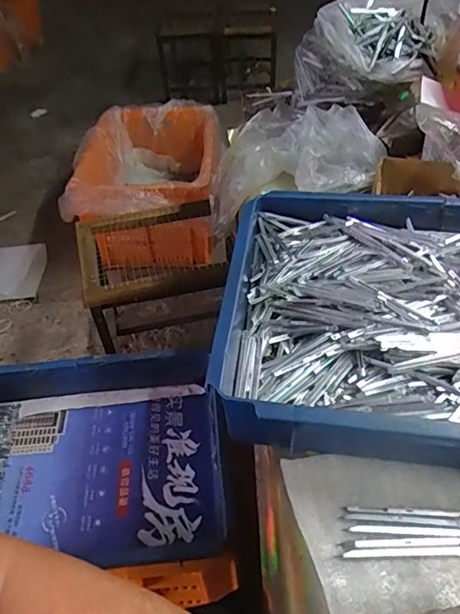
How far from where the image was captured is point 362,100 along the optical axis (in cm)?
73.7

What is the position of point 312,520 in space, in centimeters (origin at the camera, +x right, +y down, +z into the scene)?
(6.2, 16.0, 37.9)

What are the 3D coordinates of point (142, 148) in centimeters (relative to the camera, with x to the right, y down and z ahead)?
(-24.2, -43.8, 135.9)

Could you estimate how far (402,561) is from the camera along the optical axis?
363 millimetres

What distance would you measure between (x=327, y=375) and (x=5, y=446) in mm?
496

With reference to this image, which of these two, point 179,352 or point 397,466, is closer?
point 397,466

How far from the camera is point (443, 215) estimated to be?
20.70 inches

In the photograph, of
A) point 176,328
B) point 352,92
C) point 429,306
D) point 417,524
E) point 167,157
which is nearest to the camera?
point 417,524

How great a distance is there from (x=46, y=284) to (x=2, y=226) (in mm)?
252

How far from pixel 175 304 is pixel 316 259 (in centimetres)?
74.4

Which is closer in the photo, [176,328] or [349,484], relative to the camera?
[349,484]

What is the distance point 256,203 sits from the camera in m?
0.535

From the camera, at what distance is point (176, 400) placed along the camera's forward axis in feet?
2.486

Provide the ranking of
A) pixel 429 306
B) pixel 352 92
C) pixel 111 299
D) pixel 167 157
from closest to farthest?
1. pixel 429 306
2. pixel 352 92
3. pixel 111 299
4. pixel 167 157

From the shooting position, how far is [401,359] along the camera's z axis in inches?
16.89

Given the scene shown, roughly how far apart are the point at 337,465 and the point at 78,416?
0.457 meters

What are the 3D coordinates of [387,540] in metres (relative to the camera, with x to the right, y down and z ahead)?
(0.115, 0.169, 0.370)

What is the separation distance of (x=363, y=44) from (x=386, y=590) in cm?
62.5

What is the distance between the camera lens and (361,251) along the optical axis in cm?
50.6

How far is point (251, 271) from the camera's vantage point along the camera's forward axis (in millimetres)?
503

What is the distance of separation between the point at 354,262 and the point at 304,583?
286 millimetres

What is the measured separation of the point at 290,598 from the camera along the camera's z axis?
0.364 meters

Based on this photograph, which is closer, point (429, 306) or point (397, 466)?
point (397, 466)
